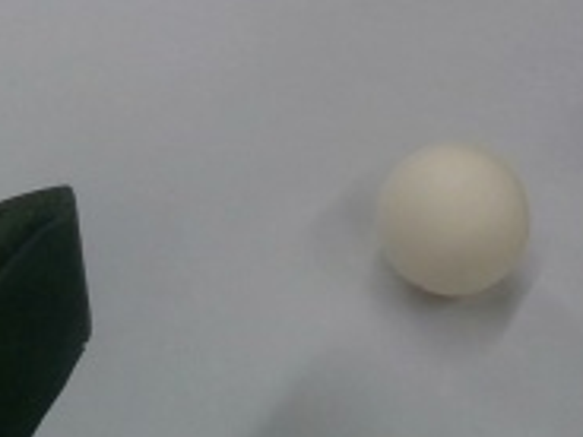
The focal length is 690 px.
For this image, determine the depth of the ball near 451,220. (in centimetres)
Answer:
approx. 16.4 cm
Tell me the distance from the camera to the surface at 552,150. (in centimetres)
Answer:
approx. 23.9 cm
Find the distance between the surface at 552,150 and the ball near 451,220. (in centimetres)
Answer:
approx. 9.6 cm
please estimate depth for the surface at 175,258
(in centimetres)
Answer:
approx. 19.1 cm
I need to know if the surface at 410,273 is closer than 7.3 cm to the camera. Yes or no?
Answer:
no
